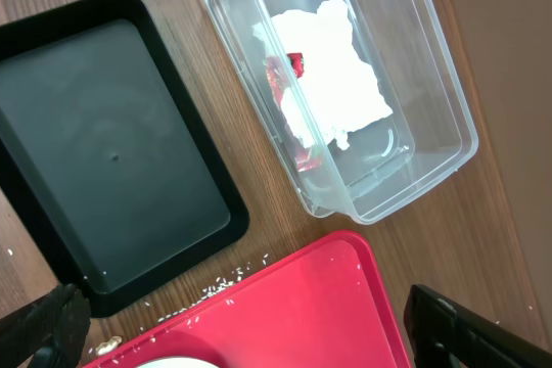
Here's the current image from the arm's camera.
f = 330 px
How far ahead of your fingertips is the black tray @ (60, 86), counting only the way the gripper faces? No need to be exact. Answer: It's 11 inches.
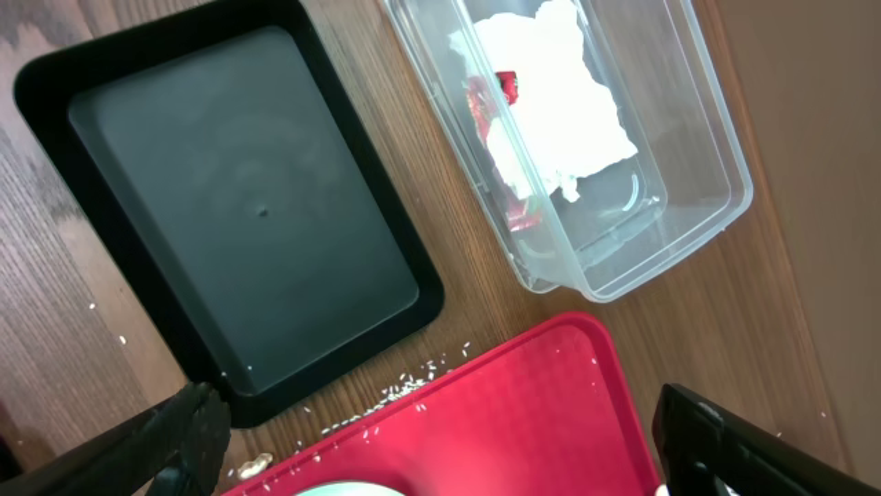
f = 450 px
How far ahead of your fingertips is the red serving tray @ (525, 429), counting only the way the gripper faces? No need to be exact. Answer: It's 9 inches.
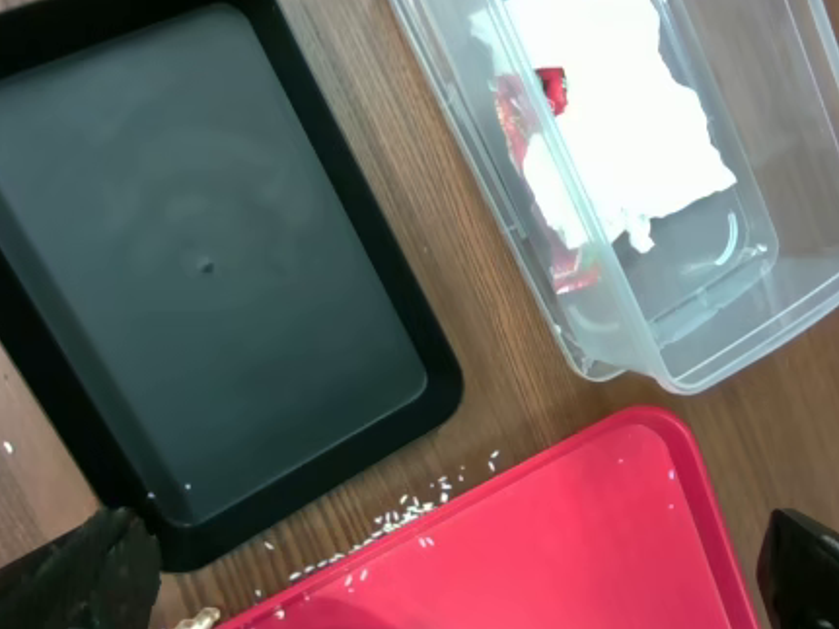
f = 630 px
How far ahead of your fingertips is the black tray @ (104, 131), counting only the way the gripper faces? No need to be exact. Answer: It's 10 inches.
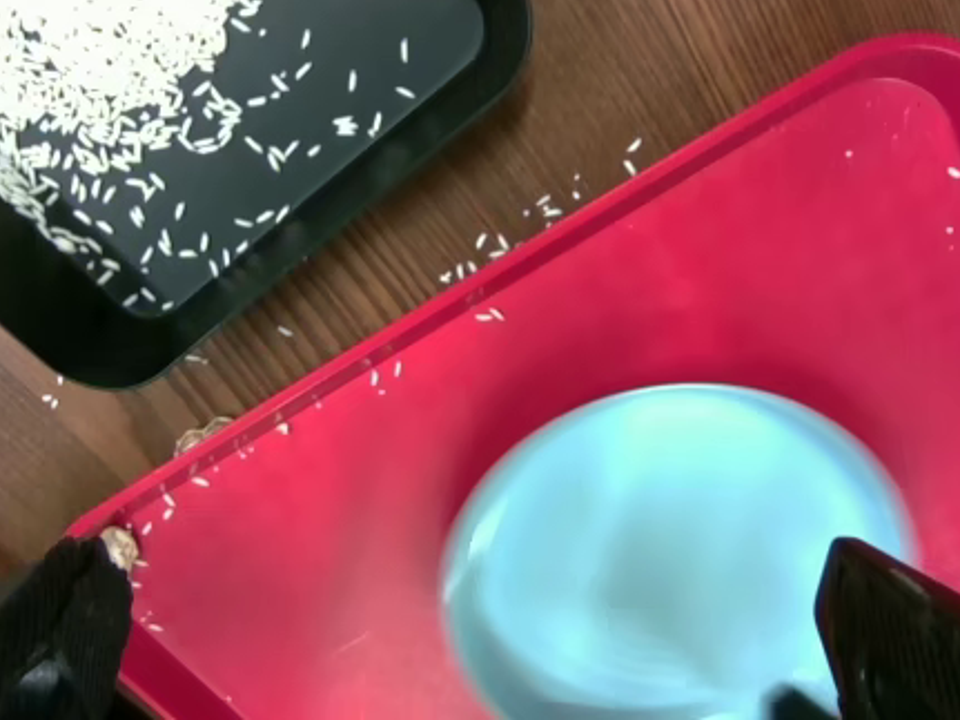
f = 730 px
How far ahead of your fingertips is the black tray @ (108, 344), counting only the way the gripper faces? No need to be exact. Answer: It's 6 inches.
